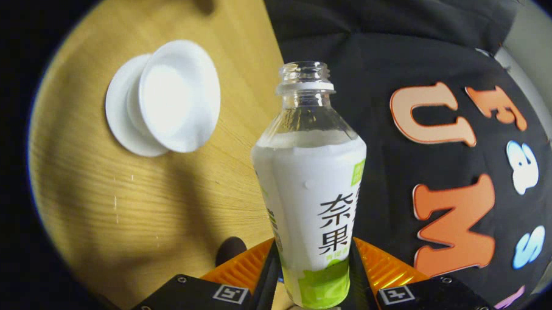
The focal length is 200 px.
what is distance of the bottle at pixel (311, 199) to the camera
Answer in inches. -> Its depth is about 3.1 in.
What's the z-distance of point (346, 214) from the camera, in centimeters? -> Close to 8.5 cm.
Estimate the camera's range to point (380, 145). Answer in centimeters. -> Its depth is about 51.8 cm.
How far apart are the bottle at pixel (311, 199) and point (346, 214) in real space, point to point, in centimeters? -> That's roughly 2.3 cm.
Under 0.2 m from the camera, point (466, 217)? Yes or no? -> No.
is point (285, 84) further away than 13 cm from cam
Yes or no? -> No.
